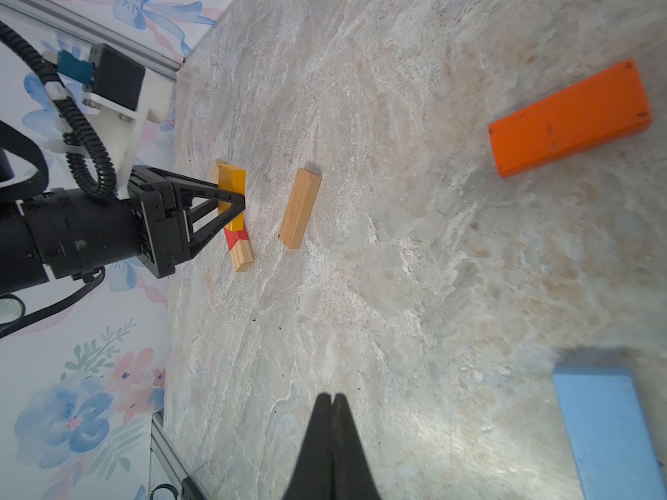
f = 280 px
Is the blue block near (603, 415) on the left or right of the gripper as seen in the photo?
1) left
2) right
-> 2
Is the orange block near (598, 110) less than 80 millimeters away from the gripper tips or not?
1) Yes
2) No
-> 2
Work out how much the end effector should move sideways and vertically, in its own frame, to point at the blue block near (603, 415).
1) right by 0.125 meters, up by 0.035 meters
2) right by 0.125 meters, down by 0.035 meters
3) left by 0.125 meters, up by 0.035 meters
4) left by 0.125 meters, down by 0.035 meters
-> 2
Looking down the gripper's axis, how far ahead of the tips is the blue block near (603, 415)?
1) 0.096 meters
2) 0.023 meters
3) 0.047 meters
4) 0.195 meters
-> 2
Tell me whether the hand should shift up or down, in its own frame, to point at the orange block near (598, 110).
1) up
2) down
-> 1
